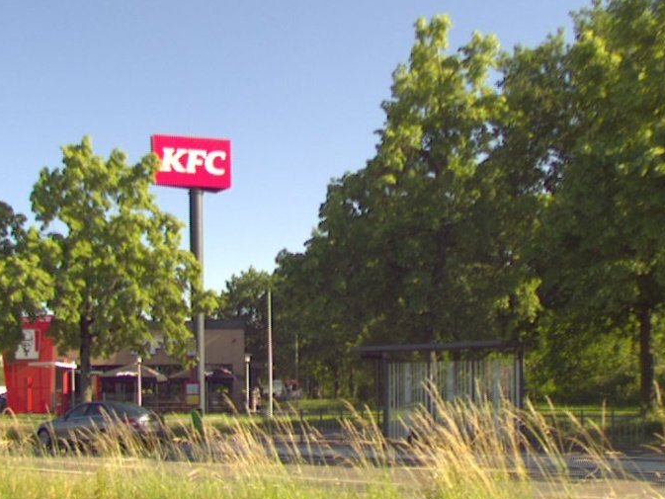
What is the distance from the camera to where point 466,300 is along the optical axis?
94.5 ft

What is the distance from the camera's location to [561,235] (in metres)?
24.5

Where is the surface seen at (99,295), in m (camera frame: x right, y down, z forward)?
(-8.86, 1.65, 36.83)

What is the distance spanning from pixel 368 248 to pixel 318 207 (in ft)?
14.0

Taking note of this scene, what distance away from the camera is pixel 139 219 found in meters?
36.9

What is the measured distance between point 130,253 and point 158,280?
209 cm

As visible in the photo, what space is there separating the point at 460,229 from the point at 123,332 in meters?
19.3

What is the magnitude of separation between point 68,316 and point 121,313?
13.3ft

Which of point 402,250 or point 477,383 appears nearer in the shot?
point 477,383

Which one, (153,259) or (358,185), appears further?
(153,259)

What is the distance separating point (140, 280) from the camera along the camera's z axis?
37.3 meters

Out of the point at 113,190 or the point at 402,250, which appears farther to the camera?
the point at 113,190

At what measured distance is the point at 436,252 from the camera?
1173 inches

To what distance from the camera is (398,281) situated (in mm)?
29075

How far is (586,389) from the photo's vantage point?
169ft

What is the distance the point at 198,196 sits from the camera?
174ft

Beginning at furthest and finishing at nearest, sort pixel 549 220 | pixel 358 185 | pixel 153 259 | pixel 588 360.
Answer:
pixel 588 360 → pixel 153 259 → pixel 358 185 → pixel 549 220

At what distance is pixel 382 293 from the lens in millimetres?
30596

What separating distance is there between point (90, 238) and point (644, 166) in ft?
80.4

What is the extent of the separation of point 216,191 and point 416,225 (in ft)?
86.2

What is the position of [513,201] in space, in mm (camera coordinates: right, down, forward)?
(5115, -1276, 29604)

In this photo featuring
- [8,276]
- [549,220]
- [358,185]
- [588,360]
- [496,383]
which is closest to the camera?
[496,383]

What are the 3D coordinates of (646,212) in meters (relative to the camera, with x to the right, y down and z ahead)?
(6.78, -0.70, 22.72)
